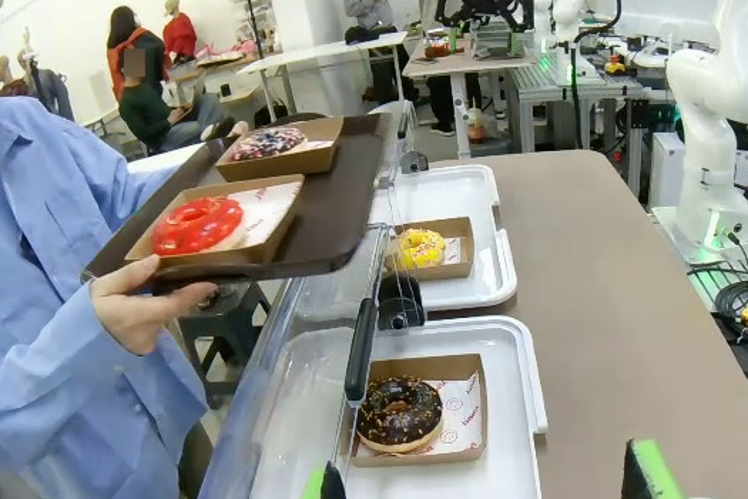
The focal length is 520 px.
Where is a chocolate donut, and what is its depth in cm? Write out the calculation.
Pixel: (401, 412)
Opposite edges: (359, 411), (440, 418)
Size in the image = sqrt((440 - 359)**2 + (418 - 411)**2) = 81 px
True size ~ 8.3 cm
Distance = focal length * true size / size in the image = 520 * 8.3 / 81 = 53.3 cm
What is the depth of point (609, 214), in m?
0.843
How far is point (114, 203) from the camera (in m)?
0.553
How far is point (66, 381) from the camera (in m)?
0.354
